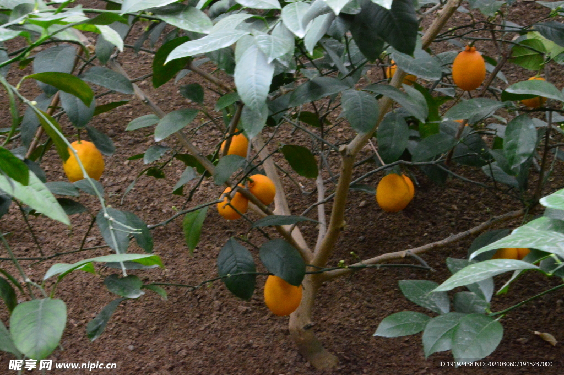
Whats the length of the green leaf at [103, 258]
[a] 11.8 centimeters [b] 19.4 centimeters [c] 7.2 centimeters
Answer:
[a]
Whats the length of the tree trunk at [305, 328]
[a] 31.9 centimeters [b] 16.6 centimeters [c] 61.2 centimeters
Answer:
[b]
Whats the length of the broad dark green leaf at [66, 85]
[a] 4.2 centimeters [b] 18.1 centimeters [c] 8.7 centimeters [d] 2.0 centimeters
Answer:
[c]
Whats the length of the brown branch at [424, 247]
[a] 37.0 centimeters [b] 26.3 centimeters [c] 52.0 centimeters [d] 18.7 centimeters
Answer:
[a]
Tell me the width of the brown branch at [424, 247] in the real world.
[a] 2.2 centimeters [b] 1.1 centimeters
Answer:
[b]
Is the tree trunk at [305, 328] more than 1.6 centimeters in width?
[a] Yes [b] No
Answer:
[a]
